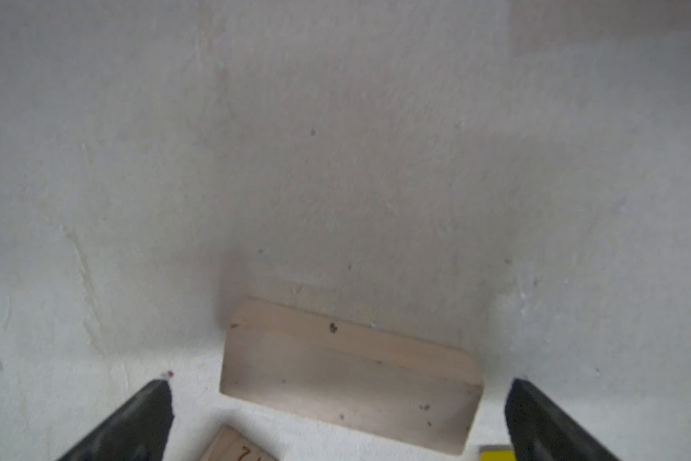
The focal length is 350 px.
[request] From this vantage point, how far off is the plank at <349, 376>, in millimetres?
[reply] approximately 101 mm
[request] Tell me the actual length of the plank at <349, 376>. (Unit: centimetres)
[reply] approximately 7.5 cm
